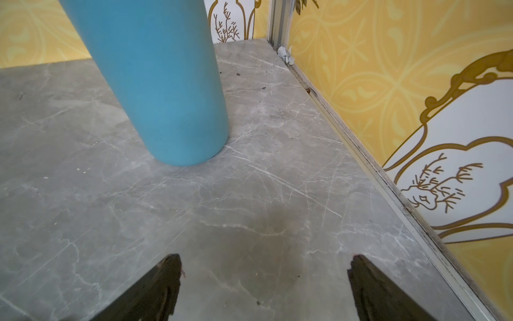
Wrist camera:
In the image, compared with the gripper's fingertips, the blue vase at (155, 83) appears higher.
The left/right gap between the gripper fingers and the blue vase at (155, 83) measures 0.081 m left.
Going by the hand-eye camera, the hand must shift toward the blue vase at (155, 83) up.
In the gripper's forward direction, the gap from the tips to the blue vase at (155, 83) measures 0.086 m.
